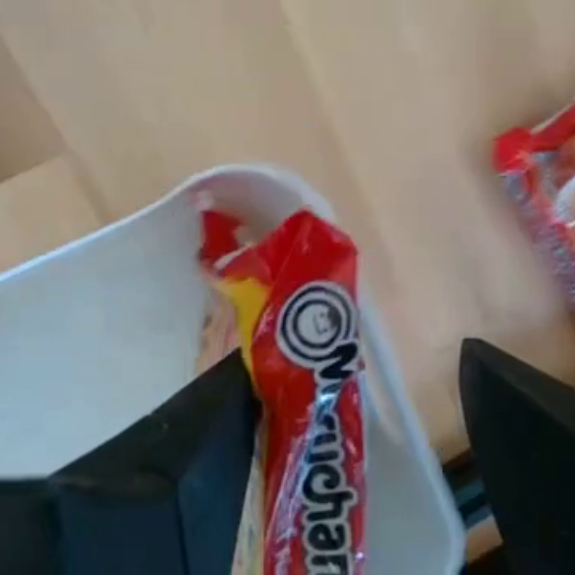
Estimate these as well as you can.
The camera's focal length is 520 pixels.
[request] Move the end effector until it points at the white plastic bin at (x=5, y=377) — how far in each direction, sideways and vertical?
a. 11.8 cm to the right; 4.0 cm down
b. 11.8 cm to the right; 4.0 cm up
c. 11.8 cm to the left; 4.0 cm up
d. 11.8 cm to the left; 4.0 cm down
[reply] d. 11.8 cm to the left; 4.0 cm down
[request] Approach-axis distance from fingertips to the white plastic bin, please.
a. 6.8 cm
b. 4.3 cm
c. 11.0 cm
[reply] a. 6.8 cm
